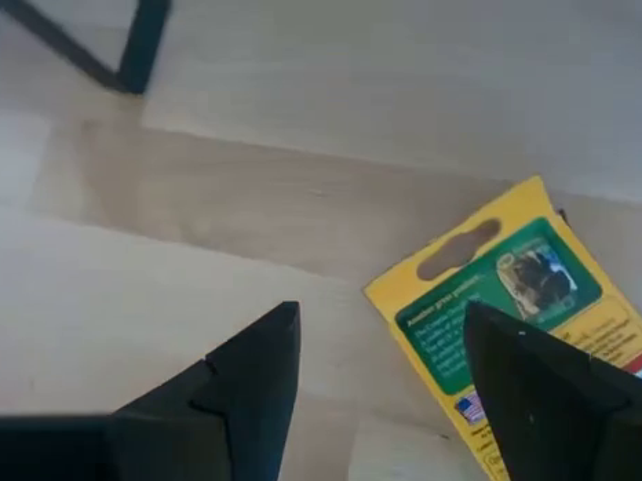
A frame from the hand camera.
fingertip-to-yellow packet near (535, 310) distance:
6.3 cm
